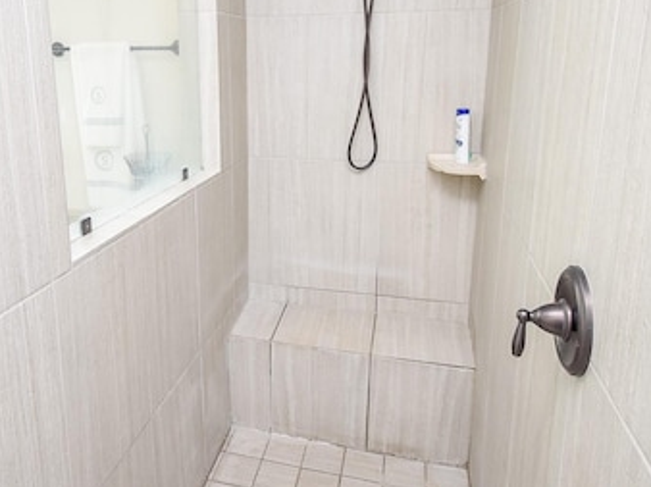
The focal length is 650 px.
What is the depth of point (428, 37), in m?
2.25
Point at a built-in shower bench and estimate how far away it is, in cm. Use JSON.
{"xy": [355, 378], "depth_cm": 226.3}
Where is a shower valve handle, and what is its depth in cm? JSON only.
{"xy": [563, 322], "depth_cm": 97.7}
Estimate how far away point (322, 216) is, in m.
2.50
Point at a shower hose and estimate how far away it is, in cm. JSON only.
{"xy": [366, 58], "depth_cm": 229.0}
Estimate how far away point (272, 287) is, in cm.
262.3
